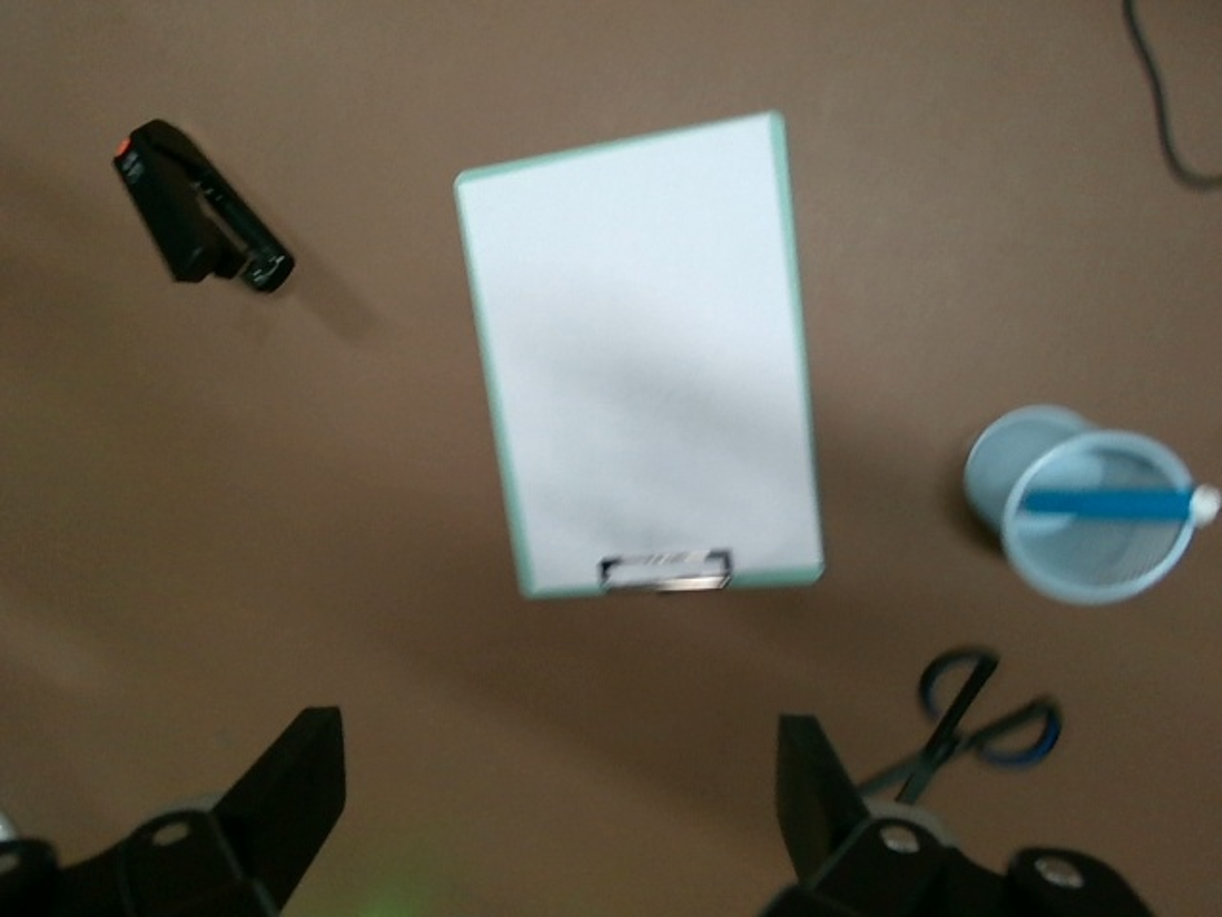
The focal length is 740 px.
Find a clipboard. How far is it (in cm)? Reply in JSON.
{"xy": [646, 352], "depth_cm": 50.7}
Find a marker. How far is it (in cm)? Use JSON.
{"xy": [1114, 505], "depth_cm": 39.0}
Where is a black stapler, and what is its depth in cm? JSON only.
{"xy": [197, 205], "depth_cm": 49.2}
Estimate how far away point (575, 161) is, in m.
0.49
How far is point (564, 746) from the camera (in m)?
0.59
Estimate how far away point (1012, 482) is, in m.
0.39
